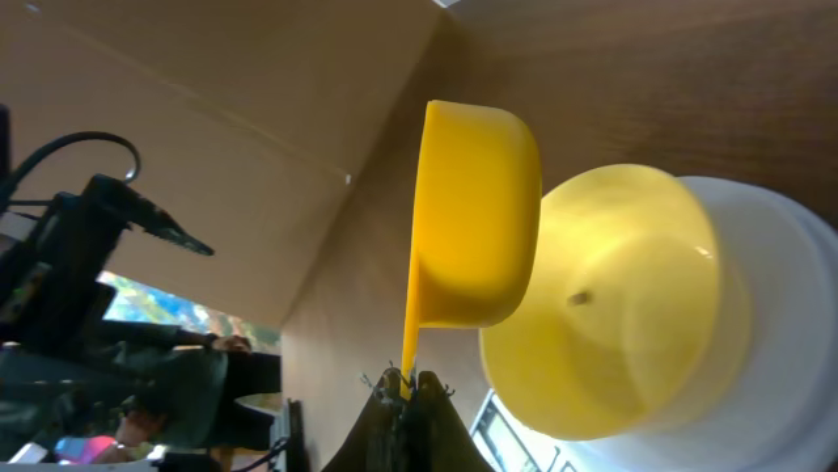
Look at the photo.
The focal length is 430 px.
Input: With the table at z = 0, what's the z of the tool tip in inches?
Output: 6.8
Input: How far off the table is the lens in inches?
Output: 8.8
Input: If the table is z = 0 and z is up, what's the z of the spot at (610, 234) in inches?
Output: 2.0
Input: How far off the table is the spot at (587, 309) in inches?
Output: 1.7
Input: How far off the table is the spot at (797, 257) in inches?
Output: 1.5
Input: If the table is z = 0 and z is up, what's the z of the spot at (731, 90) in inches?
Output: 0.0
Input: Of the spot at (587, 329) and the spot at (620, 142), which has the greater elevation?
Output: spot at (587, 329)
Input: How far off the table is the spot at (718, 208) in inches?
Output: 1.6
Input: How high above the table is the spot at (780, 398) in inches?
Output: 1.4
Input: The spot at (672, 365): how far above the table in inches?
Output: 1.8
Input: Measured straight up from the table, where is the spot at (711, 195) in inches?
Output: 1.6
